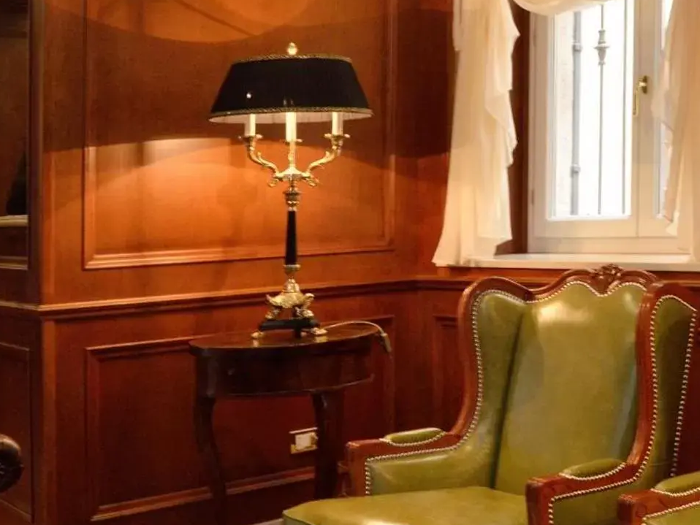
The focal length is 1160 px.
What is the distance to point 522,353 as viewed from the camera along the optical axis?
9.84ft

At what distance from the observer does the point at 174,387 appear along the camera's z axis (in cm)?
375

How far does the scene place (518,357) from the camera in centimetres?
301

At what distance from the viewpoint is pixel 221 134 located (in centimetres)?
383

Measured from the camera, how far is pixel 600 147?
12.4 feet

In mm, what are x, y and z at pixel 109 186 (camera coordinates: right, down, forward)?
(-723, -234, 3630)

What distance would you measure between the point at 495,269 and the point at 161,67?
49.7 inches

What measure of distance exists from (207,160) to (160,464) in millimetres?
970

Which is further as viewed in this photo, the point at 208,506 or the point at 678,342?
the point at 208,506

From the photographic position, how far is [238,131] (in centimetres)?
386

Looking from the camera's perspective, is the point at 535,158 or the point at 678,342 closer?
the point at 678,342

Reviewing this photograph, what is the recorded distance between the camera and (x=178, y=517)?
12.4 feet

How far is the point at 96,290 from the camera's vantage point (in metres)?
3.61

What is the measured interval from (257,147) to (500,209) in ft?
2.73

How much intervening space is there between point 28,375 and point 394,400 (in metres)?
1.25

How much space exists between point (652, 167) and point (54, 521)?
2.11m

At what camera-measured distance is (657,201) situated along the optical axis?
11.7 feet

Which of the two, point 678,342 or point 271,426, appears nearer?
point 678,342

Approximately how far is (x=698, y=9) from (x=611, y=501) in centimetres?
147

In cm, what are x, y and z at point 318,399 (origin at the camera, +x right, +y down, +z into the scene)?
(-9, 39, 338)

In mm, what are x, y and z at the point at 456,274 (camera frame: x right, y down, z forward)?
(372, 43, 4032)
